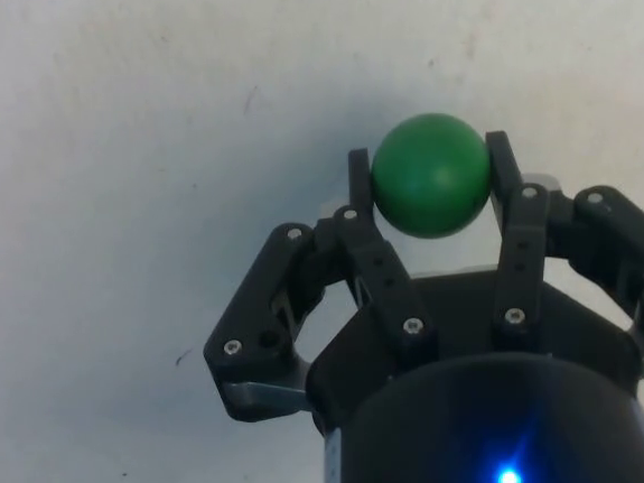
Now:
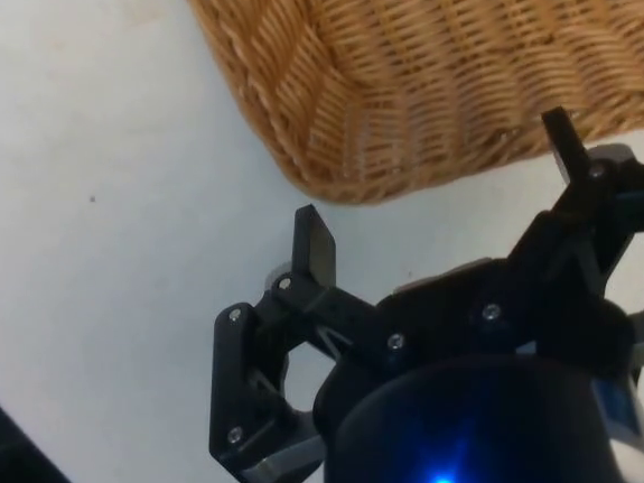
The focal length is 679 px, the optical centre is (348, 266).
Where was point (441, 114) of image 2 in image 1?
out of view
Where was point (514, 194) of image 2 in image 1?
out of view
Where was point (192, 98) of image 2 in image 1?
out of view
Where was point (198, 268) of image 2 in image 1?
out of view
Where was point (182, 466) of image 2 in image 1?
out of view
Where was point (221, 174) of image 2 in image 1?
out of view
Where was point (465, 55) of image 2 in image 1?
out of view
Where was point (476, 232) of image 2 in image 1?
out of view
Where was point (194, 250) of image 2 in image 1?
out of view
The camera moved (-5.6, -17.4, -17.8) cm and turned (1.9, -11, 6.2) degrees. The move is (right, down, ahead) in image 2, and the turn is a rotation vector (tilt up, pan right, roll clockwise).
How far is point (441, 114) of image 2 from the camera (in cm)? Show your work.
Match in image 1: out of view, so can't triangulate
Depth by eye ≈ 32.0 cm
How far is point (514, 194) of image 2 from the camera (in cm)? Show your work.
Match in image 1: out of view, so can't triangulate
Depth by eye ≈ 37.0 cm
